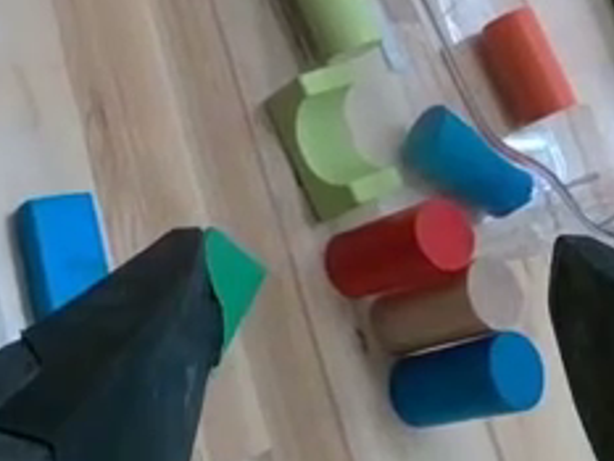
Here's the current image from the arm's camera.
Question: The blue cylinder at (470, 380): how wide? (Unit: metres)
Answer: 0.030 metres

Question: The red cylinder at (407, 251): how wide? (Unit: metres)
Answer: 0.030 metres

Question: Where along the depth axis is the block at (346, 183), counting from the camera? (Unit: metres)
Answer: 0.358 metres

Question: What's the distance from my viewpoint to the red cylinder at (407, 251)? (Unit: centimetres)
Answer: 33.3 centimetres

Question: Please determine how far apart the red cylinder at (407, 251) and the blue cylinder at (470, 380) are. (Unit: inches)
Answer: 2.2 inches

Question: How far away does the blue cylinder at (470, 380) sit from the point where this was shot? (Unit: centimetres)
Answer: 32.9 centimetres

